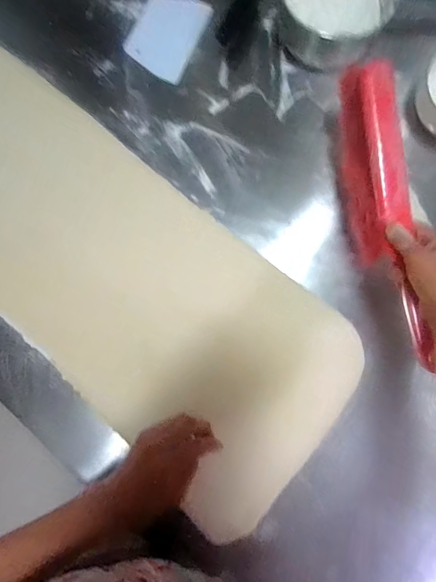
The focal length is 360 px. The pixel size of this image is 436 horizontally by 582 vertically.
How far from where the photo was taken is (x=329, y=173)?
560 mm

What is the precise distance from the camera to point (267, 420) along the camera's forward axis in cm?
49.0

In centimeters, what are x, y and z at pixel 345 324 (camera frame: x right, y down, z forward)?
(17.7, 4.6, 49.9)

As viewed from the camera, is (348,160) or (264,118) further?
(264,118)

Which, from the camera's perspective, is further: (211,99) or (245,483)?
(211,99)

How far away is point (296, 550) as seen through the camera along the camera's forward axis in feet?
1.56

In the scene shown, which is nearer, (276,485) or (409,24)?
(276,485)

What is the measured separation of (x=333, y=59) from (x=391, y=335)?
1.441ft

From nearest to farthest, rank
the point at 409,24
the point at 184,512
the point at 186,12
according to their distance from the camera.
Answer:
the point at 184,512, the point at 409,24, the point at 186,12

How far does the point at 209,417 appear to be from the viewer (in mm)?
499

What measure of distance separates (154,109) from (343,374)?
0.49m

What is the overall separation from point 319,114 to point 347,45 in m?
0.11

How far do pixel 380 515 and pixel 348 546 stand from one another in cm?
6.0

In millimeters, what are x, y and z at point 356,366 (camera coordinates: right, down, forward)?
(191, 104, 496)

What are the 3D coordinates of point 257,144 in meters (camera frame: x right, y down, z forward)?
(0.063, -0.231, 0.570)

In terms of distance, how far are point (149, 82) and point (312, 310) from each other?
1.455ft

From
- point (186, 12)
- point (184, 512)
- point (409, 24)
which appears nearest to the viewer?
point (184, 512)

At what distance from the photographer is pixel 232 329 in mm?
522

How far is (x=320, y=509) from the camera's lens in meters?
0.49

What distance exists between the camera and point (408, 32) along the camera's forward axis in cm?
55.2

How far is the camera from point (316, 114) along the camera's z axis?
580mm

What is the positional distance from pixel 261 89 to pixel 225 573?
70.2 centimetres

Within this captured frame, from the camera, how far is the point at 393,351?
0.51 meters
